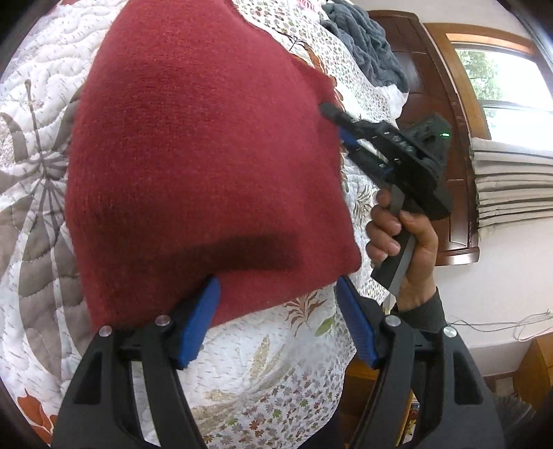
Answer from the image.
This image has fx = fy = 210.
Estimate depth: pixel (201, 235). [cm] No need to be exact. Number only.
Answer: 11
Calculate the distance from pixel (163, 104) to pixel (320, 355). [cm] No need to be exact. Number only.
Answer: 33
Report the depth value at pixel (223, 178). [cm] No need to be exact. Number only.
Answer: 12
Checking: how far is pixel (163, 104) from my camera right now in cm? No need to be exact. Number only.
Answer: 9
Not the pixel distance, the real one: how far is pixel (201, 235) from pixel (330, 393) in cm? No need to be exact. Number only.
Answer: 33
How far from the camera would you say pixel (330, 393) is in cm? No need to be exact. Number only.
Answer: 26
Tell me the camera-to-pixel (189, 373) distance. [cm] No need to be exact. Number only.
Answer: 11
